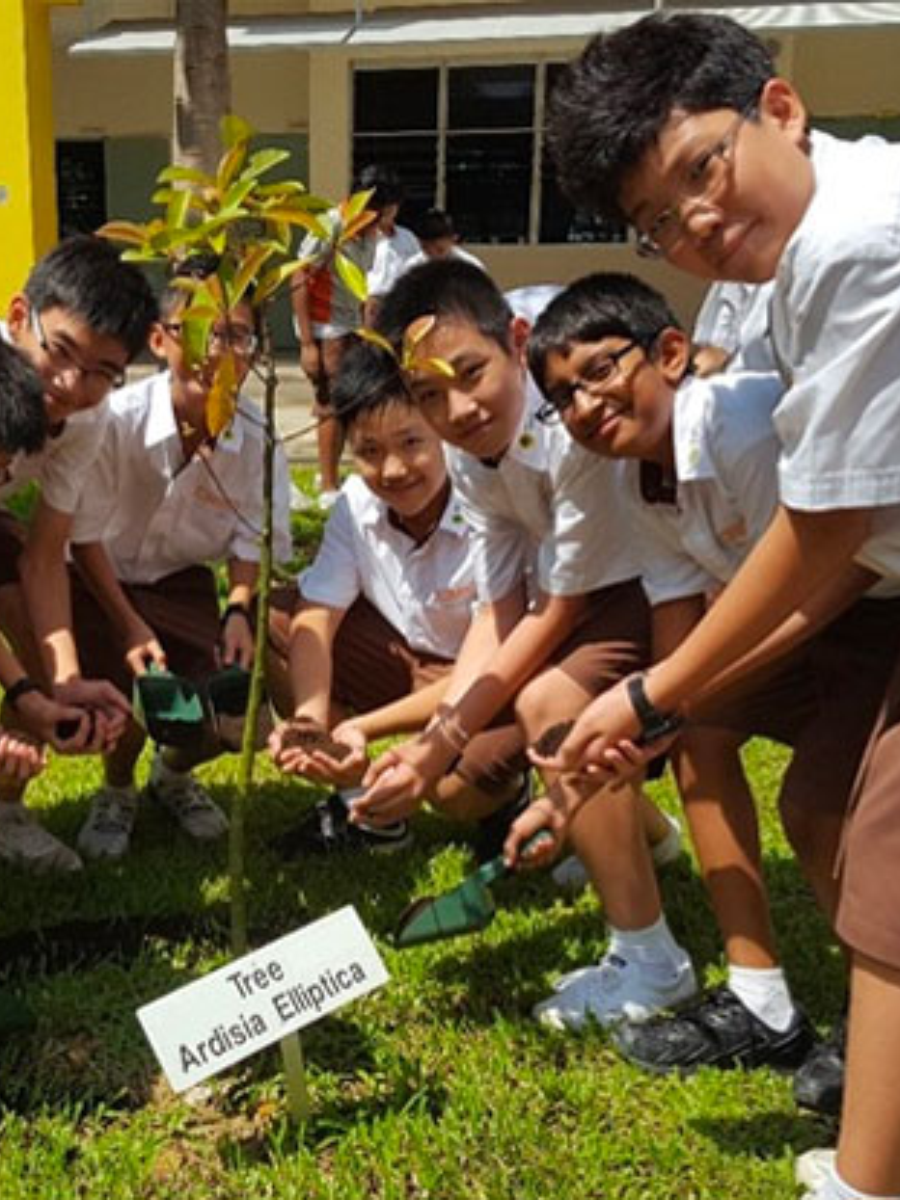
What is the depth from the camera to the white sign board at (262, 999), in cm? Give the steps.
Opposite edges: (153, 1055), (376, 944)
Physical size across the line of sight: about 34.9 cm
Size in pixels = sqrt((376 - 153)^2 + (1055 - 944)^2) = 249 px
Focal length: about 1490 px
Distance from the camera = focal length * physical size / size in pixels = 1490 * 34.9 / 249 = 208.8 cm
